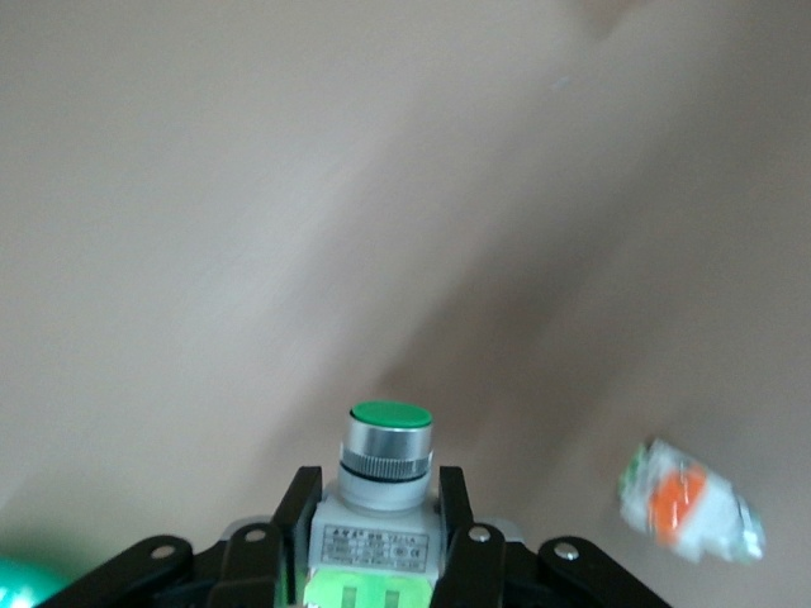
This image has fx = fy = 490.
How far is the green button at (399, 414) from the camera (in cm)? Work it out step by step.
True size ≈ 2.6 cm
Endpoints: (351, 414), (430, 414)
Size in pixels = 430 - 351 = 79 px
Distance from the camera = focal length · true size / size in pixels = 490 · 2.6 / 79 = 16.1 cm
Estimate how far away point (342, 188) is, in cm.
22.2
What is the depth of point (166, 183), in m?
0.217
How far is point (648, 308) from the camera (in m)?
0.239
